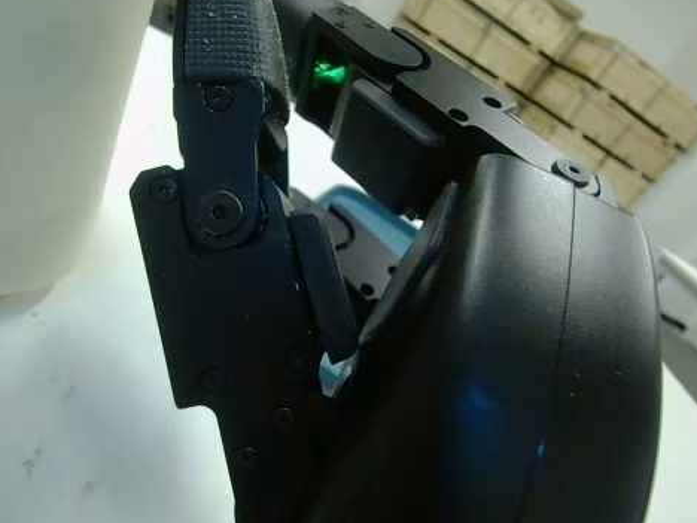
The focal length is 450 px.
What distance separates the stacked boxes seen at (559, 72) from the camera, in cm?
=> 273.5
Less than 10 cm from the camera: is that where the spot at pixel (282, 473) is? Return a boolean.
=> True
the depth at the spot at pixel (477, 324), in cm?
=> 6.0
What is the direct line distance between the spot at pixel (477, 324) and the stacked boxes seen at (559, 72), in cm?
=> 318.0
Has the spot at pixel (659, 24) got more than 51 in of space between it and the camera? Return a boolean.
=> True
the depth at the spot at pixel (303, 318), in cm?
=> 7.4
